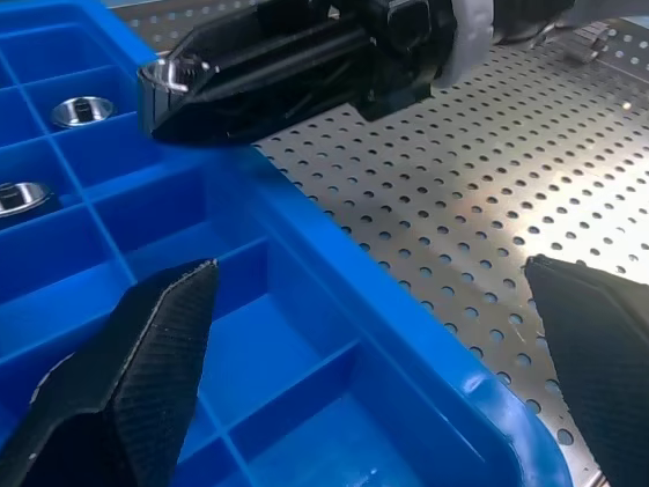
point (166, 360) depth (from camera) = 7.4 cm
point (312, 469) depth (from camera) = 15.1 cm
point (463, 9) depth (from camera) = 14.0 cm
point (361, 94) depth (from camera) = 15.5 cm
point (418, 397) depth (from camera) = 13.3 cm
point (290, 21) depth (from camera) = 16.9 cm
